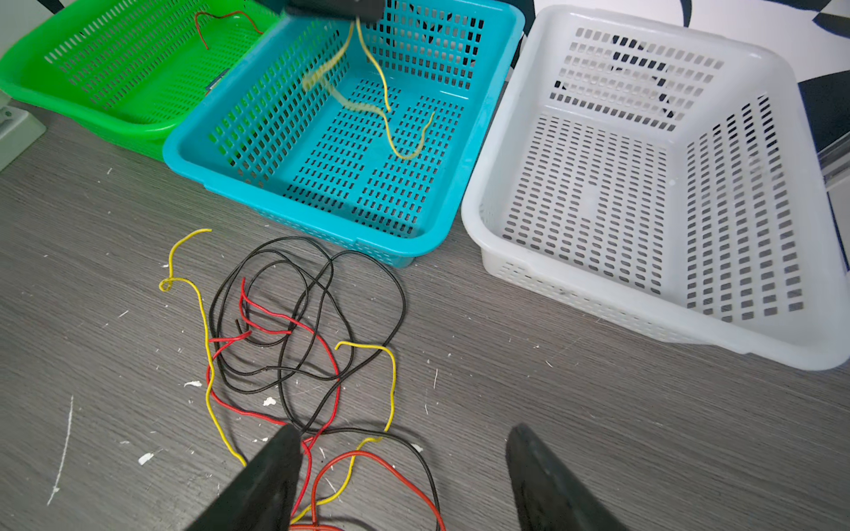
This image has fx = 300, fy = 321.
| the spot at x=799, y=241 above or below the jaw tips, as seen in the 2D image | above |
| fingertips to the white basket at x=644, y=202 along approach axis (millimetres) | 287 |
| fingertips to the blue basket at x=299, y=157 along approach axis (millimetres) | 338 |
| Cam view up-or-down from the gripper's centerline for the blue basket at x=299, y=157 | up |
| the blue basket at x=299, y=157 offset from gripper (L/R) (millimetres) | left by 145 |
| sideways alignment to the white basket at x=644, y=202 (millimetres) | right by 276 |
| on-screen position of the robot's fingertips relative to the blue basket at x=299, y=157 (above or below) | below |
